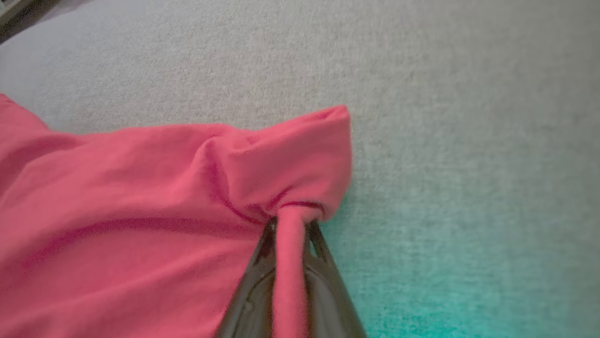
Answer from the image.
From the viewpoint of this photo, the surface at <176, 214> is 9.9 cm away.
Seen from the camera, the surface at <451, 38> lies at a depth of 13.6 cm.
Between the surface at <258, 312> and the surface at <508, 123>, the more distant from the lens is the surface at <508, 123>.
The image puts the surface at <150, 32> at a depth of 22.3 cm.
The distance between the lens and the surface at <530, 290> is 7.9 cm.
